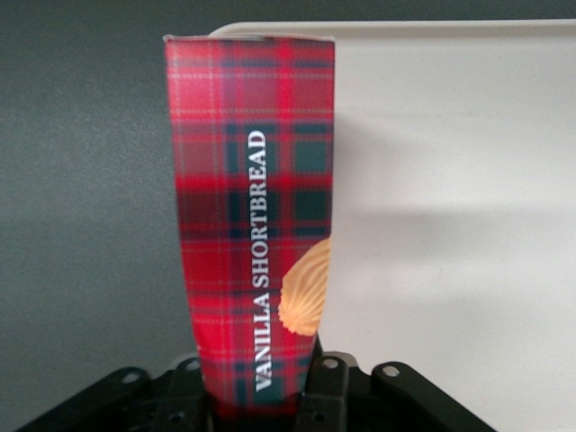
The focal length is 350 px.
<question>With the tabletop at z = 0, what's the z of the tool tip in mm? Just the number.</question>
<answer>45</answer>
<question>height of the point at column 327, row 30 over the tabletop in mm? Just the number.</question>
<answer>0</answer>
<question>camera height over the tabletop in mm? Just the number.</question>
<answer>203</answer>
